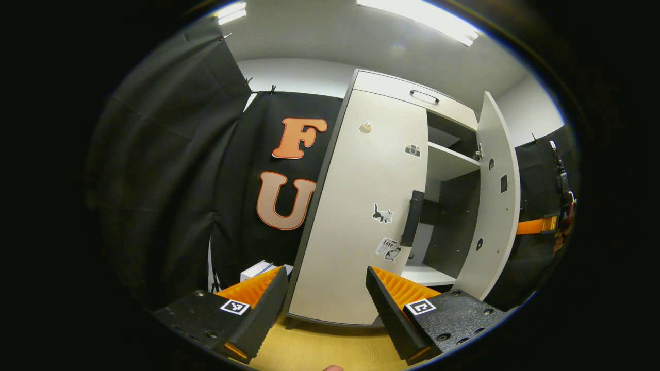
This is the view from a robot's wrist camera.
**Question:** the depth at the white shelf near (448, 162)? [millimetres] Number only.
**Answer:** 454

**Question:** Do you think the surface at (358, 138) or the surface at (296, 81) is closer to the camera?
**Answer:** surface at (358, 138)

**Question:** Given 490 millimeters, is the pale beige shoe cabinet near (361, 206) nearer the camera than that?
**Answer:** yes

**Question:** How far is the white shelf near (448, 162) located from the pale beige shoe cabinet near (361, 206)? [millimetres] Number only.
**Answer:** 376

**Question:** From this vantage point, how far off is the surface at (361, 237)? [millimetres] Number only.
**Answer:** 367

